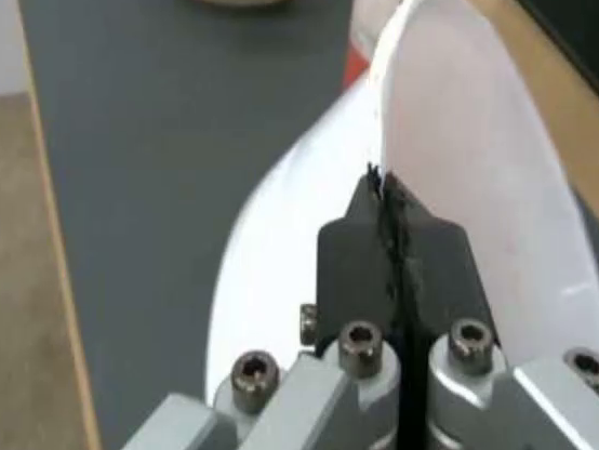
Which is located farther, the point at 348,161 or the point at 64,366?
the point at 64,366

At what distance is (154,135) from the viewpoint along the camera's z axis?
400 millimetres

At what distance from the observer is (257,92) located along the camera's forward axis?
1.445 ft

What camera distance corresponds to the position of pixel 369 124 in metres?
0.152

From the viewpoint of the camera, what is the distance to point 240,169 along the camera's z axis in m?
0.396

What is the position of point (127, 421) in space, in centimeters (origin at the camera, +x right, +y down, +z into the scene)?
(-9.2, 7.9, 29.1)

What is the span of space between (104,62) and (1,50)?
3.565 feet

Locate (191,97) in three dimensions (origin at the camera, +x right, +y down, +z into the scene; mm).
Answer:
(-86, -77, 426)

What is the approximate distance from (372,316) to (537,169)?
178 millimetres

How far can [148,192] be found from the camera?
0.373 m

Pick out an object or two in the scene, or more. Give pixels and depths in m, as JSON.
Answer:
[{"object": "large white bowl", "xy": [464, 144], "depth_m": 0.233}]

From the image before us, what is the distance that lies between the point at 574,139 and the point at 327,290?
0.455m

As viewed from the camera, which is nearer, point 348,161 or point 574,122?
point 348,161

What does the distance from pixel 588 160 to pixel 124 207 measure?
39.7 centimetres

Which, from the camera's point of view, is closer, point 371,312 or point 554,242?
point 371,312

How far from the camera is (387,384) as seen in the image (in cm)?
8.8

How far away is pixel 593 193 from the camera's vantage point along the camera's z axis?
1.440 ft

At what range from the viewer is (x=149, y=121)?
0.407 meters
